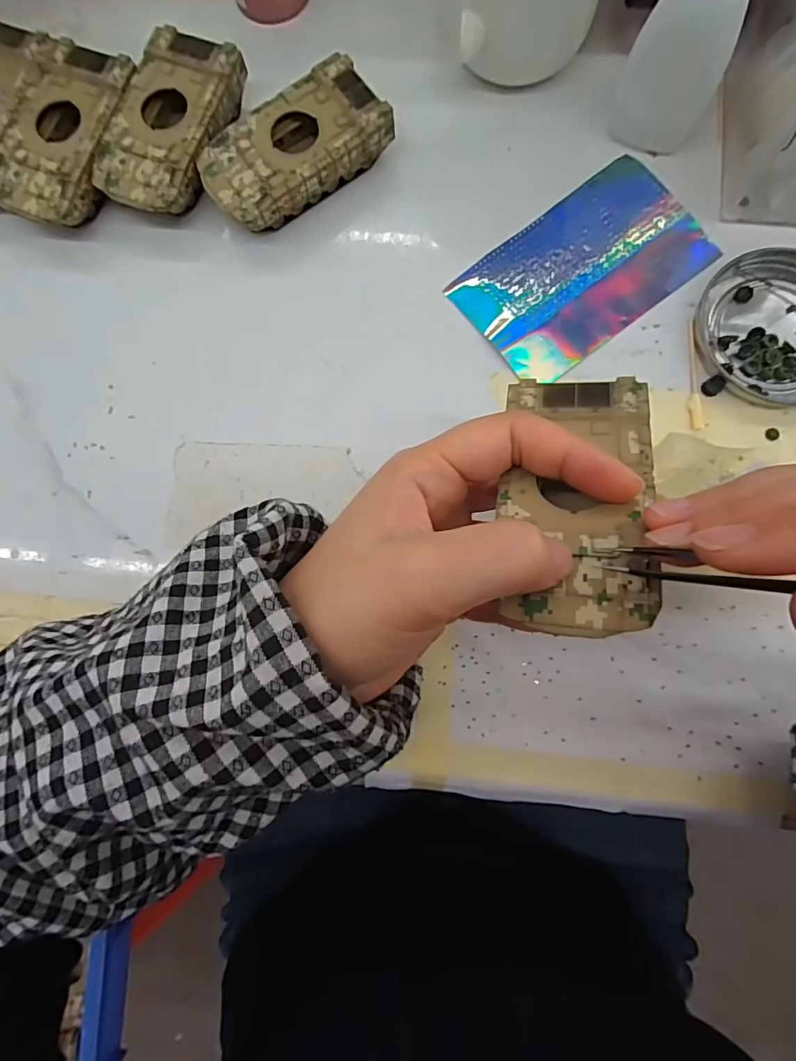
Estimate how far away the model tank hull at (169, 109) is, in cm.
26.4
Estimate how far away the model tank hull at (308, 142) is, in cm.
25.8
